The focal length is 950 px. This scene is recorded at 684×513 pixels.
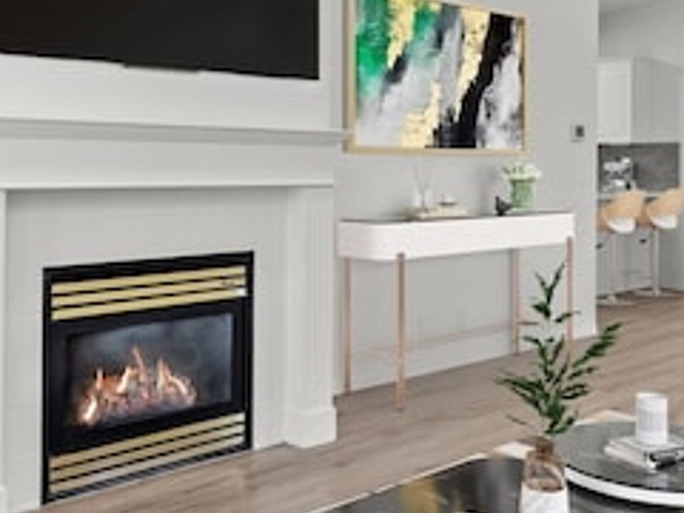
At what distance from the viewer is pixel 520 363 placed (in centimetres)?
573

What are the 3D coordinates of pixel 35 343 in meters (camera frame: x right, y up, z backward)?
(-1.08, -0.30, -3.40)

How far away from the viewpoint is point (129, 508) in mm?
3436

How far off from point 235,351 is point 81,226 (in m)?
0.89

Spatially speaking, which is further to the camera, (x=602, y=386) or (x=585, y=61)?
(x=585, y=61)

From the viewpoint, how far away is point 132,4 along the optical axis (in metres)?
3.44

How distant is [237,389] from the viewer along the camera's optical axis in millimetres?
4032

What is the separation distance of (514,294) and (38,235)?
333 cm

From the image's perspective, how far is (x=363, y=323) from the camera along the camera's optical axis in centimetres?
503

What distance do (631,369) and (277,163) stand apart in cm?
268

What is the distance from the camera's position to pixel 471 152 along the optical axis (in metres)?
5.49

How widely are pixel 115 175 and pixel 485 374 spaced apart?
9.14 ft

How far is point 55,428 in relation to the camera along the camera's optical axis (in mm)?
3481

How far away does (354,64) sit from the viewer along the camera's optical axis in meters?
4.77

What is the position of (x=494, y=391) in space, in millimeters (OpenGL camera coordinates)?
(798, -693, -5020)

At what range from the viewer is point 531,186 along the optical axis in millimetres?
5567

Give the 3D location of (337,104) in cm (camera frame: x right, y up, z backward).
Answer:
(-2, 78, -477)

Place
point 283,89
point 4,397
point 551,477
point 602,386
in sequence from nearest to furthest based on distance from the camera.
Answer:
point 551,477, point 4,397, point 283,89, point 602,386

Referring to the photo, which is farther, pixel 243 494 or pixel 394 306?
pixel 394 306

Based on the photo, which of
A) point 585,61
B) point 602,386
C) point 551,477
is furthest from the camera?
point 585,61

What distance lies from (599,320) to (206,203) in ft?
14.6

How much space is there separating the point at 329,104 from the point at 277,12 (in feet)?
1.66

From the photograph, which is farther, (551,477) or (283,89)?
(283,89)
